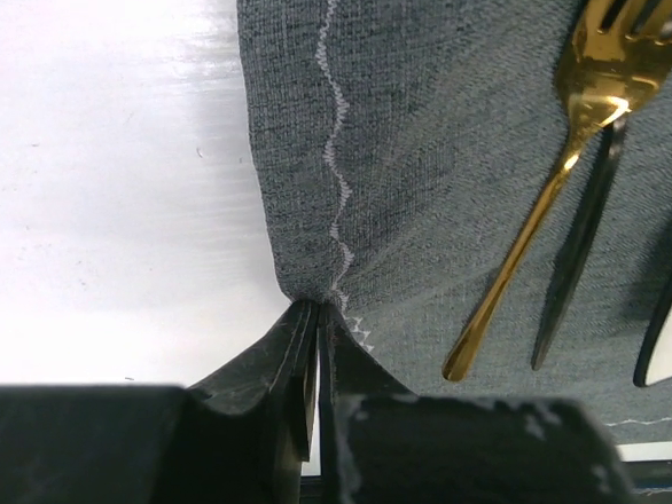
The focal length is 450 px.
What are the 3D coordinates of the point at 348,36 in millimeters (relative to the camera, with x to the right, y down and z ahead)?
(3, -51, 107)

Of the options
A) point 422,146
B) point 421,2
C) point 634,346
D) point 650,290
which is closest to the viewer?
point 421,2

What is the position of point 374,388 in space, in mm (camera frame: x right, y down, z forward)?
(7, 24, 77)

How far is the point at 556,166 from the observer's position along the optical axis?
5.42 inches

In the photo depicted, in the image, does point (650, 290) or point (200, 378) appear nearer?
point (650, 290)

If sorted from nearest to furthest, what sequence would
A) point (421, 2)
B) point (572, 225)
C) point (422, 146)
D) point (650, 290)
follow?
point (421, 2) < point (422, 146) < point (572, 225) < point (650, 290)

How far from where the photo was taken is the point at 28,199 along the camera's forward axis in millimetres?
145

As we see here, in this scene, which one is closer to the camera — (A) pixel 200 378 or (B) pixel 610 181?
(B) pixel 610 181

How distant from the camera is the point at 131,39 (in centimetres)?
10.8

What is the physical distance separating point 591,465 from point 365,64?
0.336 feet

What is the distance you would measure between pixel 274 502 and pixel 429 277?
119 millimetres

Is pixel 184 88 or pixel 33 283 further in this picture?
pixel 33 283

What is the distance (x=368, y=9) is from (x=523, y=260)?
110 mm

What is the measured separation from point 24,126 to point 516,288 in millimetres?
179

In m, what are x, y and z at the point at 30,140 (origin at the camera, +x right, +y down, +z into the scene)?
(-0.089, -0.032, 0.128)

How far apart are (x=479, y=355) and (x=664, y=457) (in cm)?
23.5

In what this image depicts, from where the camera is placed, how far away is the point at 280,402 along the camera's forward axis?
2.72 inches

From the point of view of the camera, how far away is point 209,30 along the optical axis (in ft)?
0.350

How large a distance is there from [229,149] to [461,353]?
148 mm

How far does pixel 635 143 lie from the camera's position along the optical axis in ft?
0.435

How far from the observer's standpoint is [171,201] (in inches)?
5.75

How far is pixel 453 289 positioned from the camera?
0.597ft

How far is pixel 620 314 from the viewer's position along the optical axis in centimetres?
19.8
